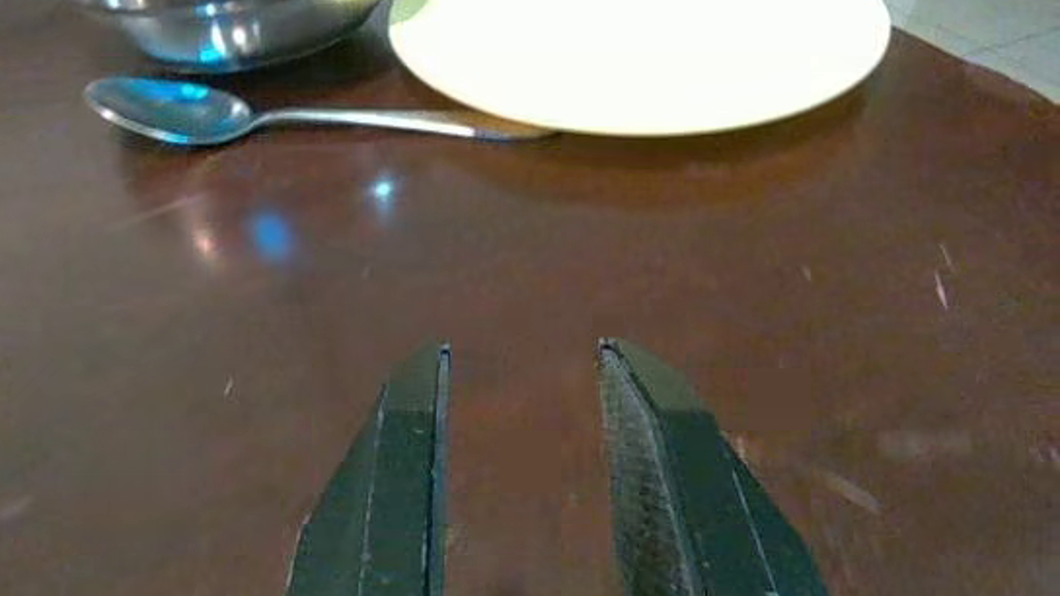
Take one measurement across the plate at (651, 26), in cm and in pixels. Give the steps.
Real size ~ 21.0 cm
Edges: (390, 26), (889, 26)
Size in the image = 889 - 390 = 499 px
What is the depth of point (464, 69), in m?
0.34
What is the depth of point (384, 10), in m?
0.41
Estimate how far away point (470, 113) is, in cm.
32.2
